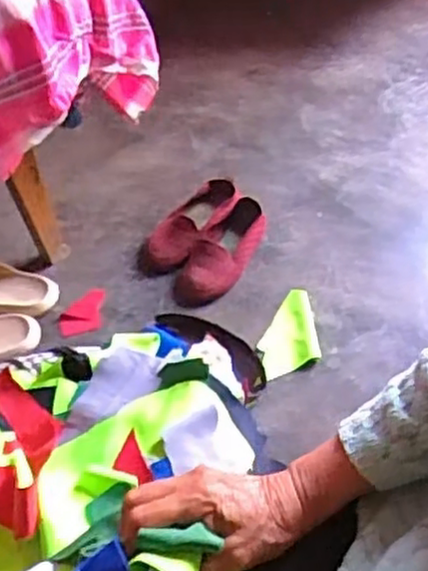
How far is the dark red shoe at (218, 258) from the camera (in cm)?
121.6
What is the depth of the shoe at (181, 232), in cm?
125.4
